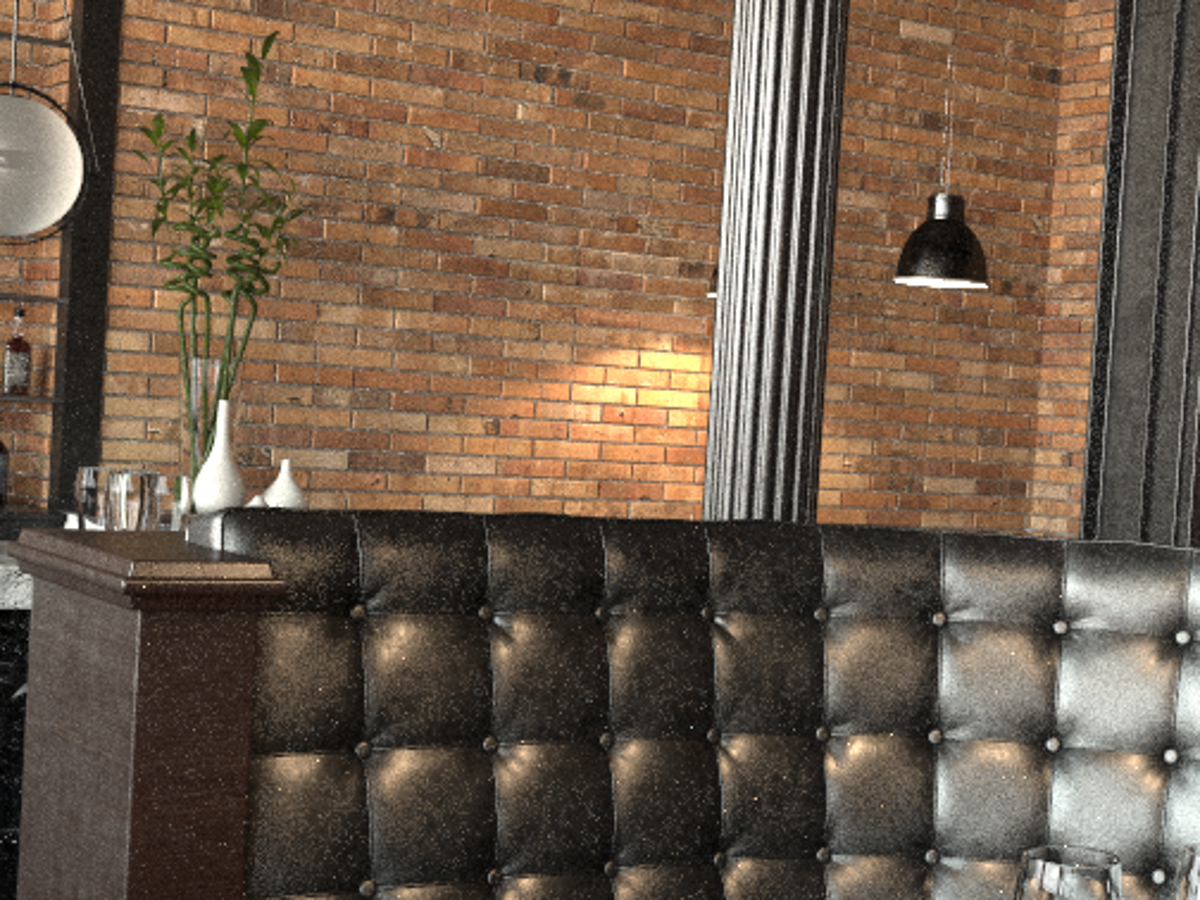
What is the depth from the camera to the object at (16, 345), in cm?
690.5
